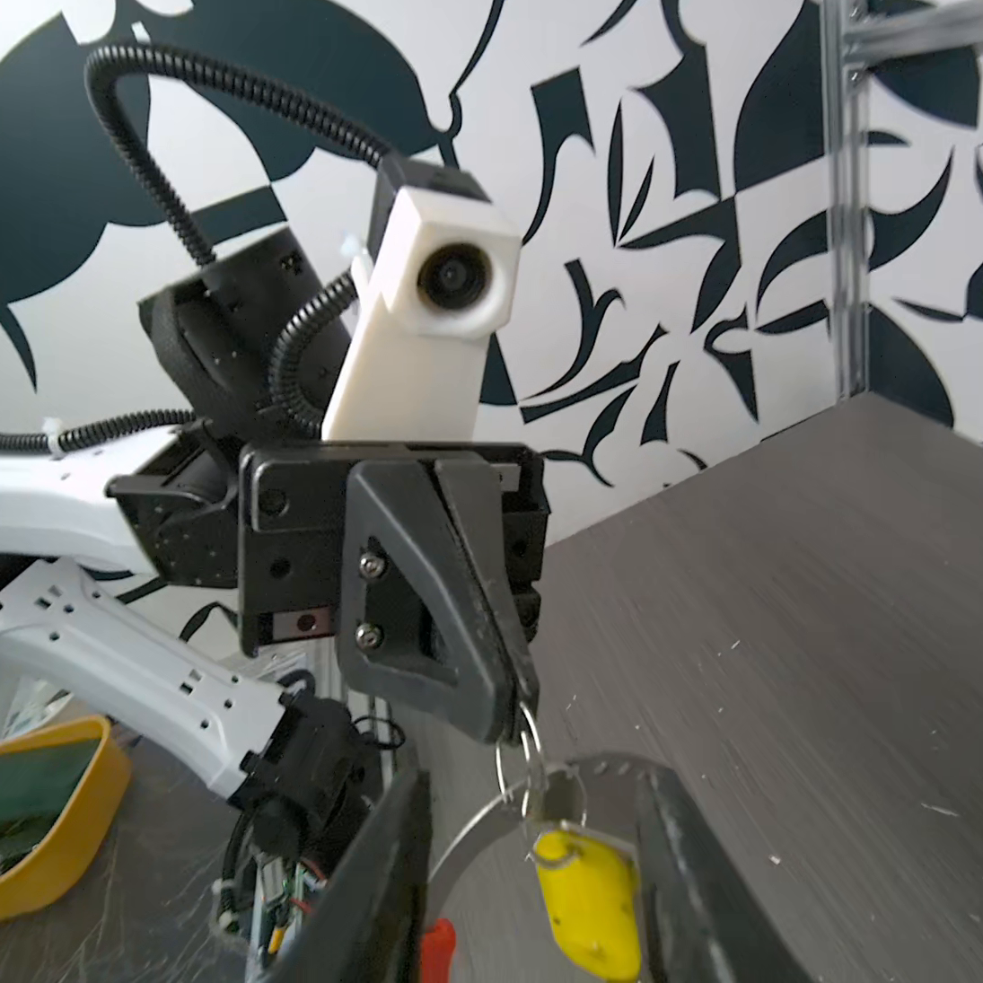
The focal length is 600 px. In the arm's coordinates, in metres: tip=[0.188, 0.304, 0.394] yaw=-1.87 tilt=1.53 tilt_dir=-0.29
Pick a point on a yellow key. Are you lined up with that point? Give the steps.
Yellow key: at (585, 890)
Where the gripper would land, going straight down: (606, 960)
Offset right in the image ≈ -0.002 m
Offset up in the image ≈ 0.009 m
Image right, in the arm's axes = (cos(yaw), sin(yaw)) = (cos(-1.87), sin(-1.87)) = (-0.295, -0.956)
Image up, in the arm's axes = (-sin(yaw), cos(yaw)) = (0.956, -0.295)
Move = offset right · image right + offset up · image up = -0.002 · (-0.295, -0.956) + 0.009 · (0.956, -0.295) = (0.009, -0.001) m
Target = tip + move = (0.188, 0.304) + (0.009, -0.001) = (0.197, 0.303) m
Length of the move = √(0.009² + (-0.001)²) = 0.009 m
Lined up (within 0.02 m)? 0.009 < 0.02, so yes
